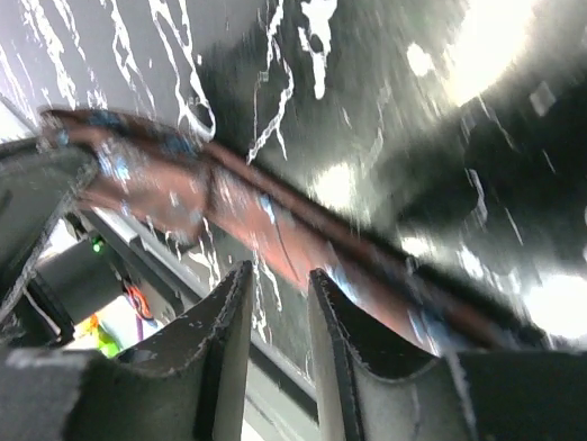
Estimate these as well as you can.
From the camera's viewpoint, the closer of the point at (475, 326) and the point at (494, 80) is the point at (494, 80).
Between the point at (295, 342) and the point at (407, 226), the one that comes first in depth is the point at (407, 226).
Of the point at (548, 207) and the point at (372, 127), the more remote from the camera is the point at (372, 127).
The depth of the point at (562, 321) is 0.112 m.
